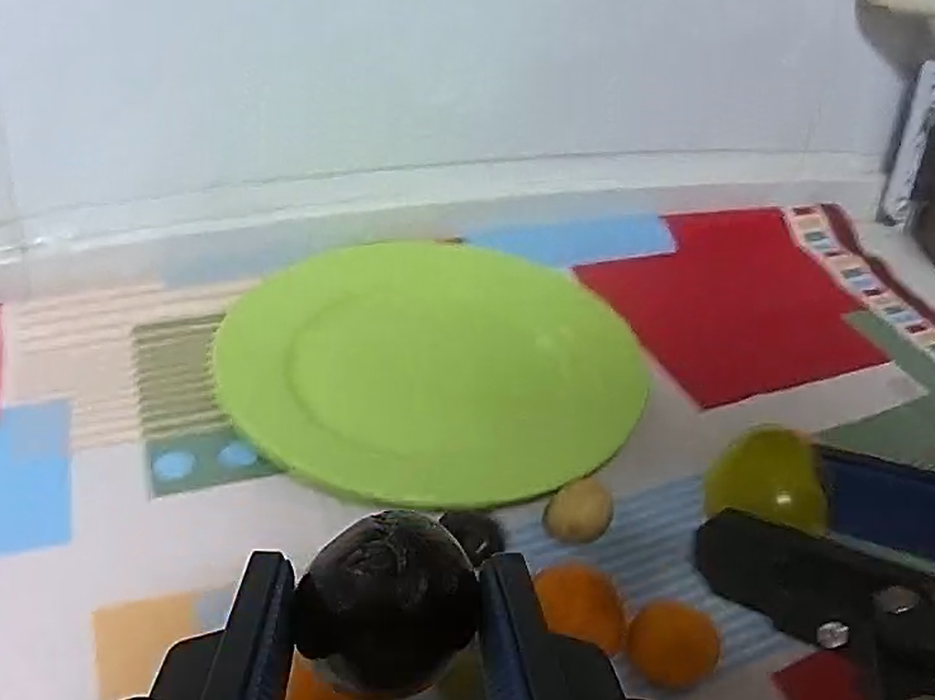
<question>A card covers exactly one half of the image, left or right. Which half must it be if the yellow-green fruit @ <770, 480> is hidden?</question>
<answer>right</answer>
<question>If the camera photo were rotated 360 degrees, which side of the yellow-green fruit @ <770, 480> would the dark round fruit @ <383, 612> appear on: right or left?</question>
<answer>left</answer>
